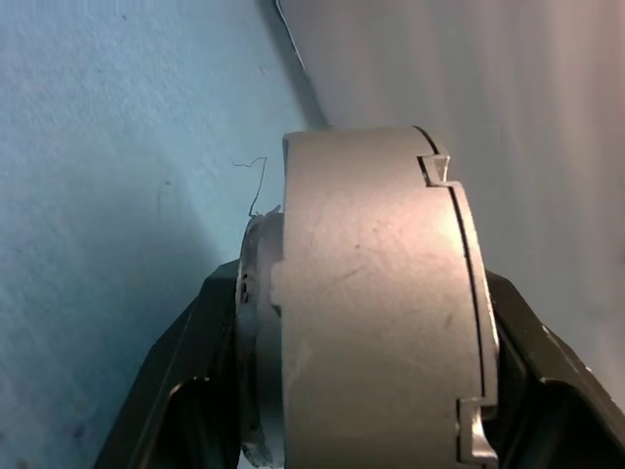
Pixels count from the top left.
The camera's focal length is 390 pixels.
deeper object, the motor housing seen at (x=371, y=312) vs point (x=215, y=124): Point (x=215, y=124)
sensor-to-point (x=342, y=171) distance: 0.073m
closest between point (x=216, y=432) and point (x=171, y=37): Point (x=216, y=432)
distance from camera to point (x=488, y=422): 0.067m
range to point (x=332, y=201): 0.069m
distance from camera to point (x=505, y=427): 0.067m
